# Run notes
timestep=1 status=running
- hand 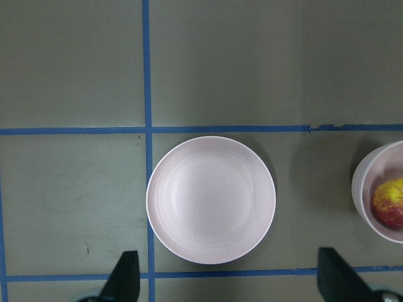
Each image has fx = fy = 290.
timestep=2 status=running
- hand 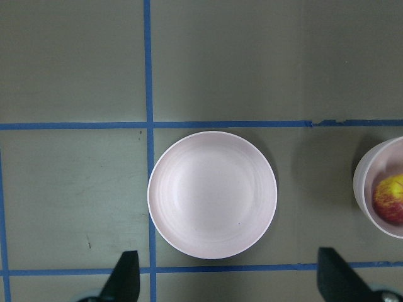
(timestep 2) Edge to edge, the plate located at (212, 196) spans 20.0 centimetres.
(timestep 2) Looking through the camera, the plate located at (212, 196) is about 47.3 centimetres away.
